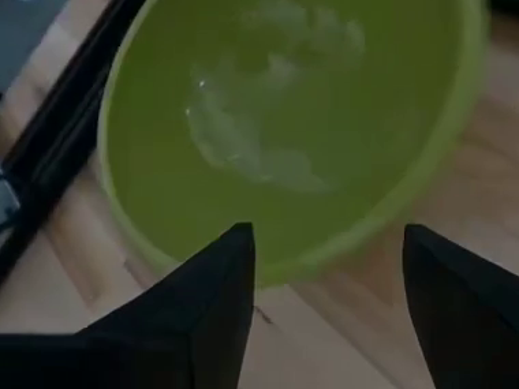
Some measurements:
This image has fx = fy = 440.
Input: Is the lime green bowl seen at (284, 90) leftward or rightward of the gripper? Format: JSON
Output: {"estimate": "left"}
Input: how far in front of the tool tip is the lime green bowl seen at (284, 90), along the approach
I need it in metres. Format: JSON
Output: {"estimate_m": 0.162}
